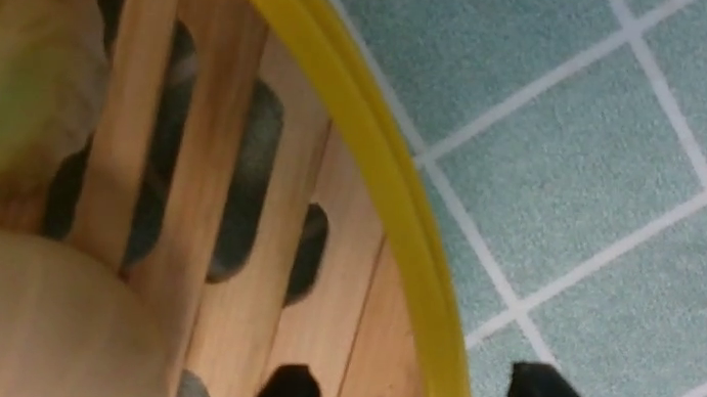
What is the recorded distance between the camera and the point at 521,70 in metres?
0.179

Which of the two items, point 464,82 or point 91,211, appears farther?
point 464,82

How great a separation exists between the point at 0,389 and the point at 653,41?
131mm

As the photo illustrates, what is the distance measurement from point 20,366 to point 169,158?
49mm

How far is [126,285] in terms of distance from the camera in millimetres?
147

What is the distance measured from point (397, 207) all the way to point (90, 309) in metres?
0.046

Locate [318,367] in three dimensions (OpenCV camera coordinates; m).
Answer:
(-0.006, 0.030, 0.162)

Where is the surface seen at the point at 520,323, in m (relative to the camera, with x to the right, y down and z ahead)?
(0.035, 0.026, 0.191)

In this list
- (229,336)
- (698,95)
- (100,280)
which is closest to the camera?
(100,280)

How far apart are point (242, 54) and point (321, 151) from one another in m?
0.020

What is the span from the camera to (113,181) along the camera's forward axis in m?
0.154

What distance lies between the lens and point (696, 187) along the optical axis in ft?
0.615

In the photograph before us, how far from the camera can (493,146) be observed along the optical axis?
0.182m

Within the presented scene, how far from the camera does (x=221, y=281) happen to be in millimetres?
160

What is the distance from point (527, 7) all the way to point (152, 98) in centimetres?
7.3

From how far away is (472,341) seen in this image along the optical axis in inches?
7.52

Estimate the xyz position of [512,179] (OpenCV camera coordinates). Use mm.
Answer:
(32, -4, 184)

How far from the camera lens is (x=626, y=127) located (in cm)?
18.3

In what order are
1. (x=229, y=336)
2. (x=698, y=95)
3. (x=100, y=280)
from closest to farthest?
(x=100, y=280), (x=229, y=336), (x=698, y=95)

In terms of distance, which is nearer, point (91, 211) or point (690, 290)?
point (91, 211)

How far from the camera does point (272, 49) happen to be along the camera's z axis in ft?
0.498

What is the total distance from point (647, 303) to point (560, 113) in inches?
1.79

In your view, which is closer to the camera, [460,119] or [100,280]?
[100,280]
